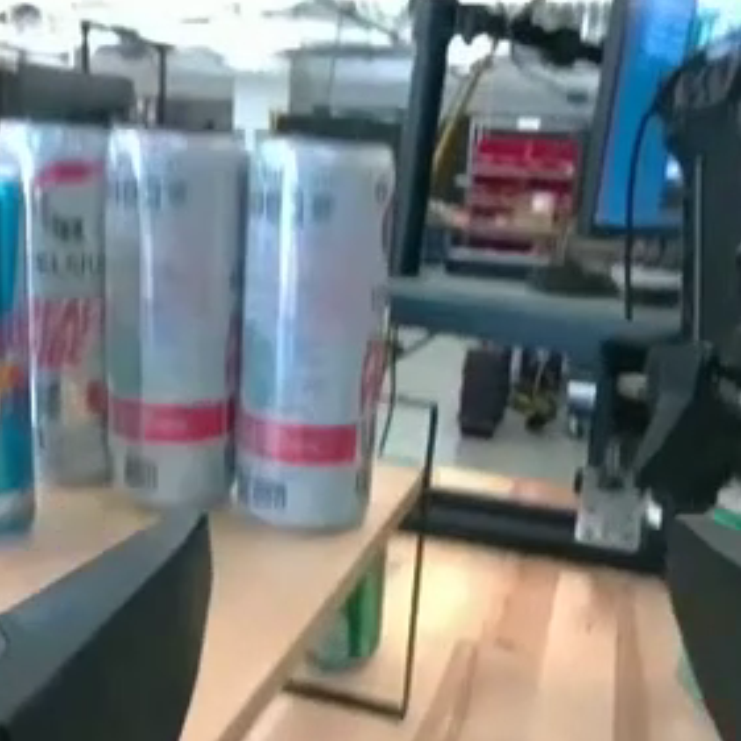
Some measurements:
If the silver can near x=54, y=154 stays put and the white can near x=312, y=370 is nudged so they touch, which way is the white can near x=312, y=370 nudged, left or right, as the camera sees it?
Left.

After applying np.flipud to the image, which would appear higher, the white can near x=312, y=370 or the silver can near x=54, y=154?
The white can.

If the silver can near x=54, y=154 is struck on the side facing away from the white can near x=312, y=370, which way does it get knocked from the camera's view, right or left?
Right.

